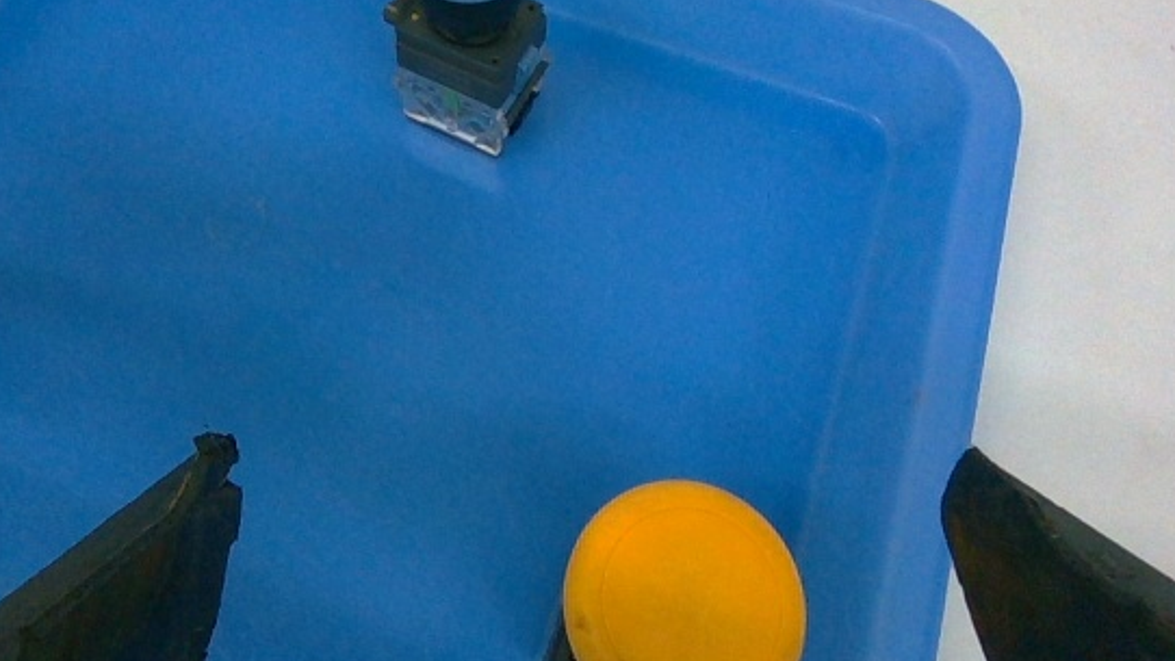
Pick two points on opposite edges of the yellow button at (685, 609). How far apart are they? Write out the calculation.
Actual size: about 4.1 cm
Opposite edges: (563, 579), (805, 640)
Size in the image = sqrt((805 - 563)^2 + (640 - 579)^2) = 250 px
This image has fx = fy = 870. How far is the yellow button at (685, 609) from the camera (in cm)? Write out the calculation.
Depth = focal length * actual size / size in the image = 870 * 4.1 / 250 = 14.3 cm
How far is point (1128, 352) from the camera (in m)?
0.255
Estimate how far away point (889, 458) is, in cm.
20.9
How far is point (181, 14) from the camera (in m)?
0.313
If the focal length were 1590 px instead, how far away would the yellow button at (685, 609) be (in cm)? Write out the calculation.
Depth = focal length * actual size / size in the image = 1590 * 4.1 / 250 = 26.1 cm
